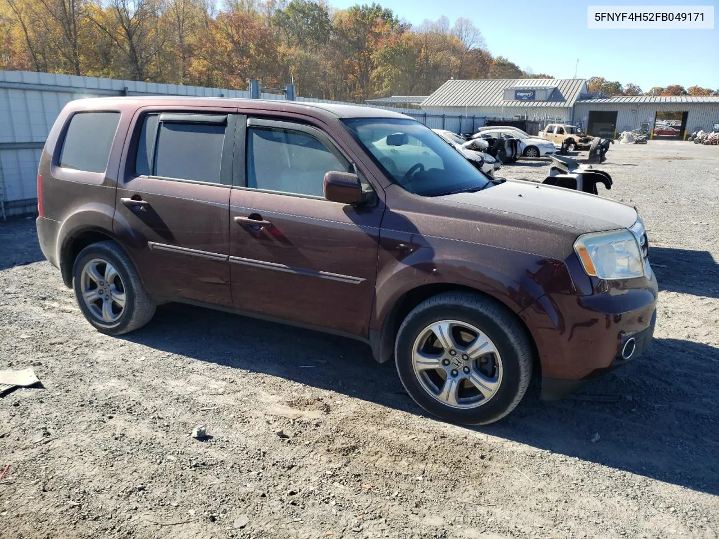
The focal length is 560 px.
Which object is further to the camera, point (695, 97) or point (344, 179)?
point (695, 97)

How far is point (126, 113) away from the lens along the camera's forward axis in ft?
15.1

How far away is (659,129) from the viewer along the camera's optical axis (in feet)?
203

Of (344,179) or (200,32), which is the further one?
(200,32)

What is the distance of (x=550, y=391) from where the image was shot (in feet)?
10.9

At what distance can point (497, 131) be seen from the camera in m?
28.2

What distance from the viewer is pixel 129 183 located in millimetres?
4469

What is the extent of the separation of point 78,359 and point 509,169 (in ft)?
67.5

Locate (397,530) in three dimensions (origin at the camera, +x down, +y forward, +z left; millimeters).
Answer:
(1216, 2596, -177)

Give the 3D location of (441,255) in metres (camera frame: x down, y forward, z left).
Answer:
(-0.09, 3.37, -0.50)

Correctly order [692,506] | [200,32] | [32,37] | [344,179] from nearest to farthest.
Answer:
[692,506] → [344,179] → [32,37] → [200,32]

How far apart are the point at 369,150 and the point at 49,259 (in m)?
3.33

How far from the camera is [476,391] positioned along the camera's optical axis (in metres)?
3.55

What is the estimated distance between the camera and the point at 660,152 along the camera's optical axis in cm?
3744

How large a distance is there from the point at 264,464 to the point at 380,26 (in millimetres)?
82837

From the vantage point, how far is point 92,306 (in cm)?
487

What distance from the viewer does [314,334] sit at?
4.96 m

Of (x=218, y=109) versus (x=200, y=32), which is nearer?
(x=218, y=109)

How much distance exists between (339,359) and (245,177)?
1.61 m

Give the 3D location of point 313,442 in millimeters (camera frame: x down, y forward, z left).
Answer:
(1027, 3311, 272)

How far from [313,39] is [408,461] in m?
77.7

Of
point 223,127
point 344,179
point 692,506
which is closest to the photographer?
point 692,506

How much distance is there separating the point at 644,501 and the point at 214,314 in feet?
13.0
